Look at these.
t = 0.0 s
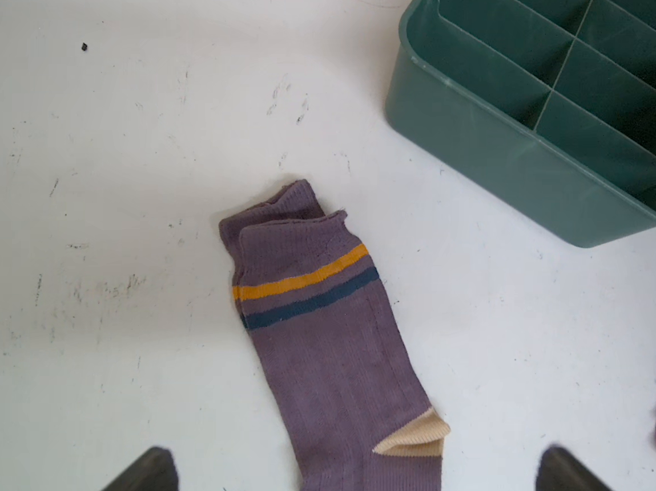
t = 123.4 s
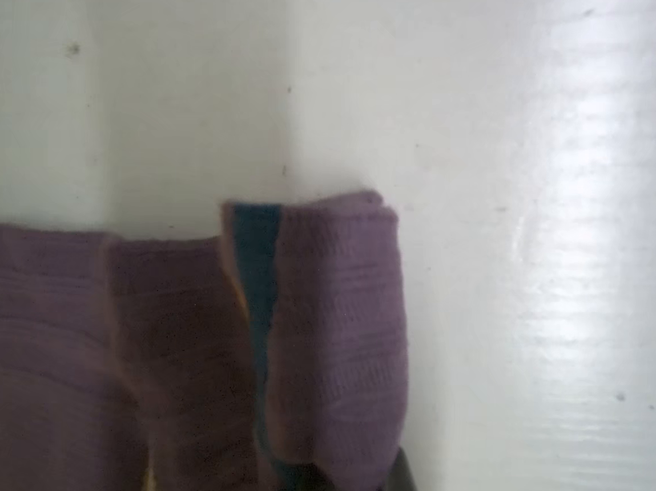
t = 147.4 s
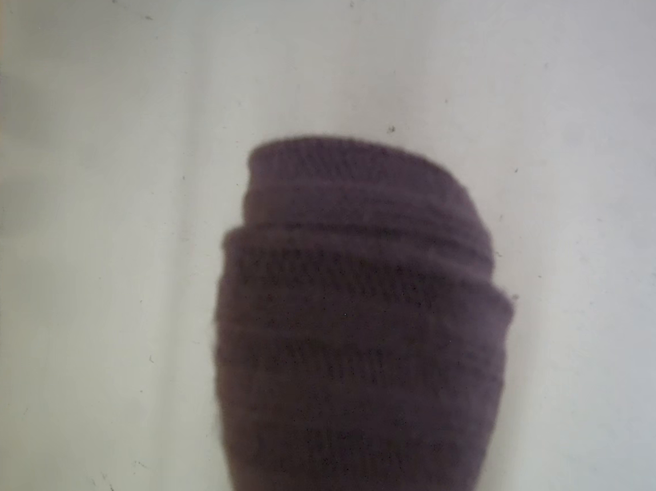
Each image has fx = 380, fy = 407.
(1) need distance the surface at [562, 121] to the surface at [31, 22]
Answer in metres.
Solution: 0.478 metres
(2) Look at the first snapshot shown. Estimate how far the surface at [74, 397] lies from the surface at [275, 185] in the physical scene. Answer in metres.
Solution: 0.184 metres
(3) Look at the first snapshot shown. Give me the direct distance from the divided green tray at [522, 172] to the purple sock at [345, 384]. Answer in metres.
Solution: 0.192 metres
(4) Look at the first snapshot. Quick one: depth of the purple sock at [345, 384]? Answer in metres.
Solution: 0.253 metres
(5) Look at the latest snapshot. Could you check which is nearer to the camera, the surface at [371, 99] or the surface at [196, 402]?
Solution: the surface at [371, 99]
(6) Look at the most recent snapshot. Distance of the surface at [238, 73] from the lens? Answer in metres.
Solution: 0.236 metres
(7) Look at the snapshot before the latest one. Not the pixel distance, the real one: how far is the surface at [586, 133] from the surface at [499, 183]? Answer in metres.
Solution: 0.021 metres
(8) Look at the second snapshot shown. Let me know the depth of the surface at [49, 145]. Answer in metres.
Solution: 0.114 metres
